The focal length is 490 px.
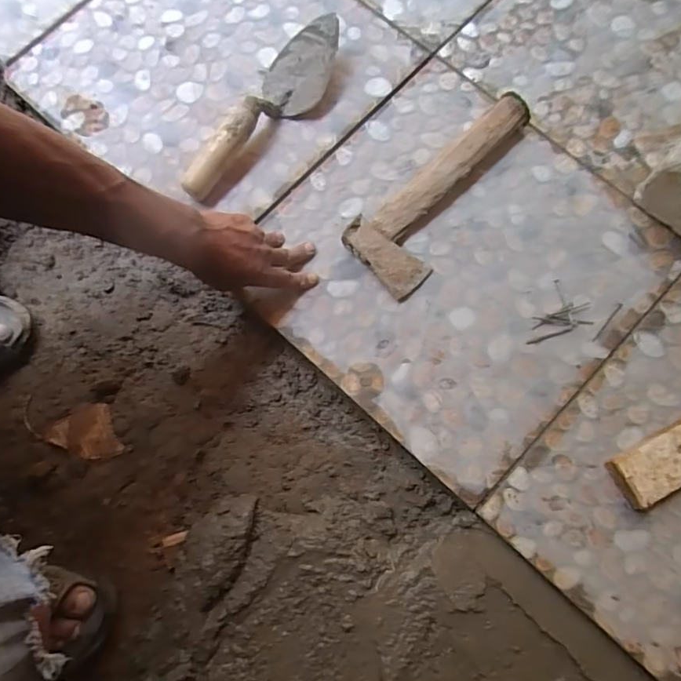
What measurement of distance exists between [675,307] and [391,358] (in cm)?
32.7

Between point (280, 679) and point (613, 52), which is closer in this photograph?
point (280, 679)

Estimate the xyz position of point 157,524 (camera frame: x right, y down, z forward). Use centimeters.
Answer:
(-20.7, 20.9, 52.1)

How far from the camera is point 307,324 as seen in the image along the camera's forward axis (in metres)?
0.559

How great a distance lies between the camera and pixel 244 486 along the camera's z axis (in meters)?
0.527

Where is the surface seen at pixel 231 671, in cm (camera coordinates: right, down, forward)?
(-10.9, 32.9, 44.6)

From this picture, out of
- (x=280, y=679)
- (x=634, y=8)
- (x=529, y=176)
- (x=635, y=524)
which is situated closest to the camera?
(x=280, y=679)

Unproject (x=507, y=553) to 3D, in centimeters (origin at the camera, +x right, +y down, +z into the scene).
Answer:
(17.0, 22.1, 48.5)

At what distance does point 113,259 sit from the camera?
61.3 centimetres

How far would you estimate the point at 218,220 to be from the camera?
18.96 inches

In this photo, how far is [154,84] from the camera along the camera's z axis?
655mm

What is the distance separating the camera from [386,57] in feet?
2.194

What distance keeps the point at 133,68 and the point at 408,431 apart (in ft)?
1.904

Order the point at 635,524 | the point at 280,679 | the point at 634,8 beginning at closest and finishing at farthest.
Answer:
1. the point at 280,679
2. the point at 635,524
3. the point at 634,8

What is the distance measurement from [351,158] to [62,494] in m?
0.520

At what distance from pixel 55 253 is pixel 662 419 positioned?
2.412 feet

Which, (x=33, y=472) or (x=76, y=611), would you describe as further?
(x=33, y=472)

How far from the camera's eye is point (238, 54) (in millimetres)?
670

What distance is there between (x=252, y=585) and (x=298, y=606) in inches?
2.05

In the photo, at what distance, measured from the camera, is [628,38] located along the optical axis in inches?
26.73

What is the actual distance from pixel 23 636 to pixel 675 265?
2.246 ft

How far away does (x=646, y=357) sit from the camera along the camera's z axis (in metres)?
0.551
